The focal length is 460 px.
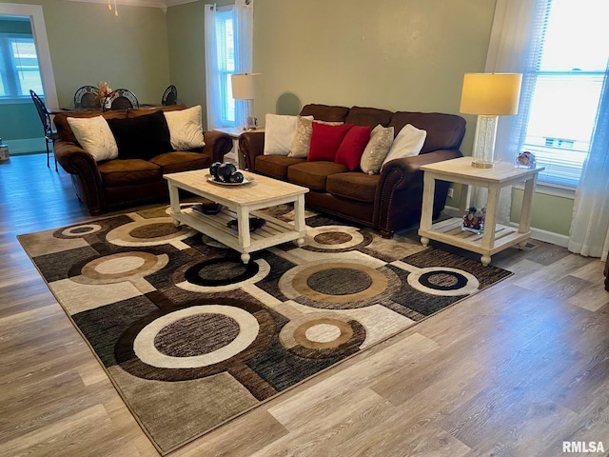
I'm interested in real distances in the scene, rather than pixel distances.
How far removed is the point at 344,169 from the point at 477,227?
4.12 feet

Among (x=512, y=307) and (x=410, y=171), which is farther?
(x=410, y=171)

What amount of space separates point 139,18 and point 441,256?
21.6 ft

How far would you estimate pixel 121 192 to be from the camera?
14.1 ft

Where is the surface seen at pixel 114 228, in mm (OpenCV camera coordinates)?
(-1593, 4, 3859)

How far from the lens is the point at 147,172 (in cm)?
439

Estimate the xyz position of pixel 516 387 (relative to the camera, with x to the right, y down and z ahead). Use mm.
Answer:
(910, 681, 1976)

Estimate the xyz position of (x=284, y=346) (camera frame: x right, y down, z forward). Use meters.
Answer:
(-0.10, 0.57, 2.24)

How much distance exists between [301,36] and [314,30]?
23 centimetres

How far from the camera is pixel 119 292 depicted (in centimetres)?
277

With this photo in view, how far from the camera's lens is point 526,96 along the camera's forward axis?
3.54 m

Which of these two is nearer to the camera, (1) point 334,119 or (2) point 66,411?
(2) point 66,411

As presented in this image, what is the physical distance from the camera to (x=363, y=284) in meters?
2.90

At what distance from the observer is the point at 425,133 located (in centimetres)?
384

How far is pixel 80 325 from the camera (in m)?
2.41

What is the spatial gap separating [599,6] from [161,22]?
663 cm

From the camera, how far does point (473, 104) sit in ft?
10.4

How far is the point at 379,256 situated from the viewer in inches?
132

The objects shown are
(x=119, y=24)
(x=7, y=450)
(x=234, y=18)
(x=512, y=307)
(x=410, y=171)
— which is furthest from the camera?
(x=119, y=24)

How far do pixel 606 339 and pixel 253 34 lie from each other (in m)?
5.21

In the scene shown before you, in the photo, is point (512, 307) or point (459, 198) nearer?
point (512, 307)

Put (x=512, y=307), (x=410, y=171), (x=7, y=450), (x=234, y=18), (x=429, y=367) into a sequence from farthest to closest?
(x=234, y=18), (x=410, y=171), (x=512, y=307), (x=429, y=367), (x=7, y=450)

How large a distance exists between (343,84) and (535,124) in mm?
2085
